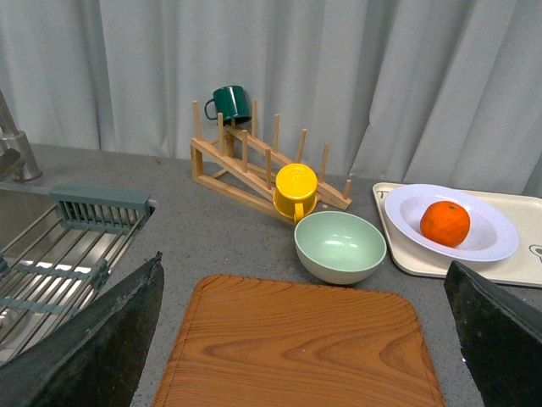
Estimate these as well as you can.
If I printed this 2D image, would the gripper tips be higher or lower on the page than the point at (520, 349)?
higher
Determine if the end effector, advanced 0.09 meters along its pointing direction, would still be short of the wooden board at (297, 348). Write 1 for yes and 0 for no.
1
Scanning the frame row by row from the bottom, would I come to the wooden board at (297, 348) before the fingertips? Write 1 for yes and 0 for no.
1
